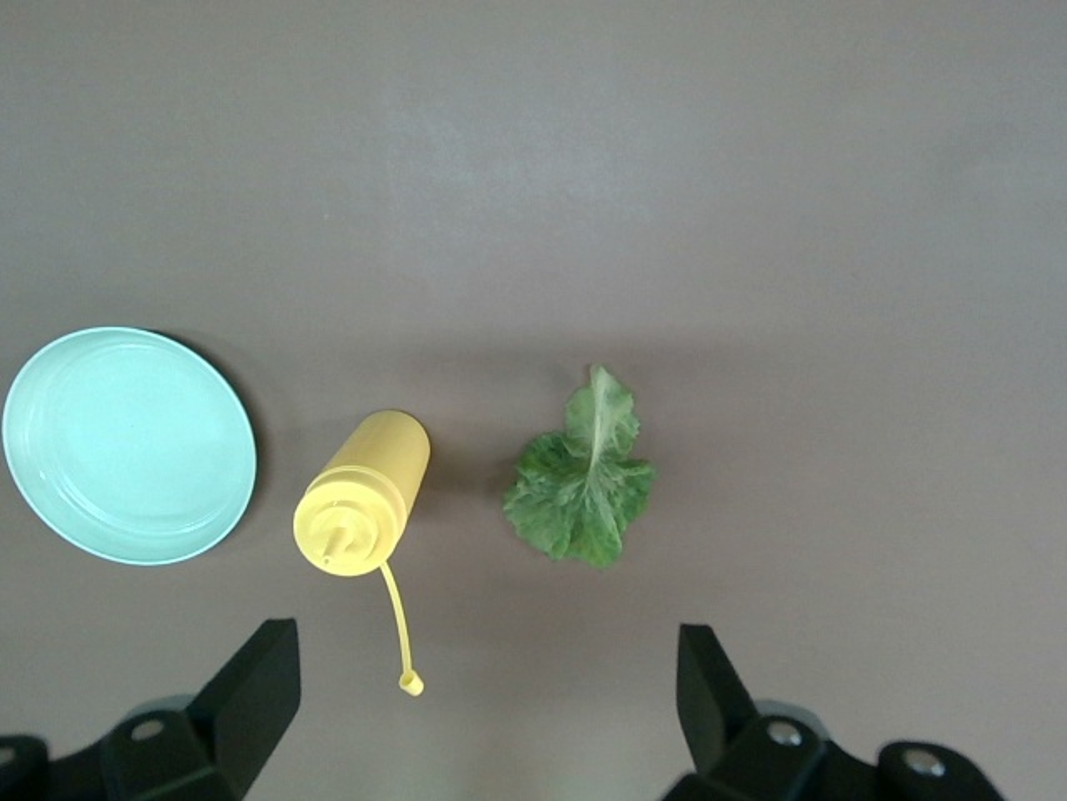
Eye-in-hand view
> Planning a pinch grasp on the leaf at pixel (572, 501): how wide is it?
110 mm.
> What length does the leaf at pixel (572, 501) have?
155 mm.
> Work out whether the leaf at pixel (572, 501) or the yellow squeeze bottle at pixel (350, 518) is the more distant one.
The leaf.
